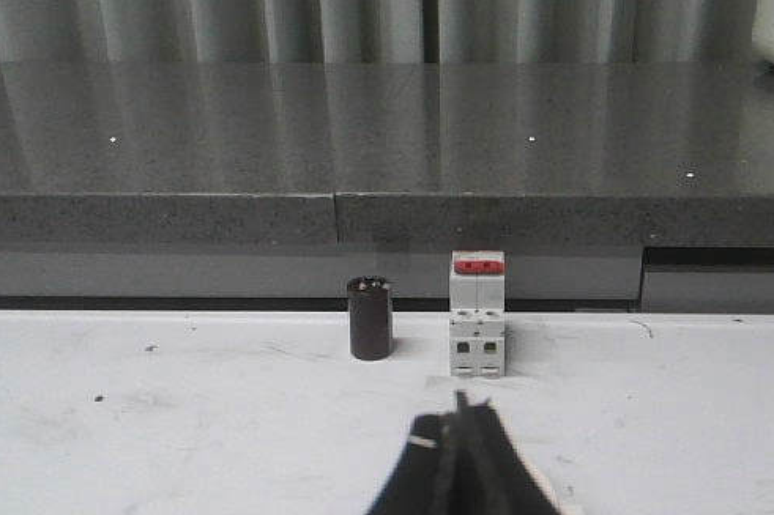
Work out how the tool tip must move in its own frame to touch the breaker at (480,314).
Right 0.7 inches / down 5.4 inches / forward 14.0 inches.
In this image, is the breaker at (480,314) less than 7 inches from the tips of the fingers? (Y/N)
N.
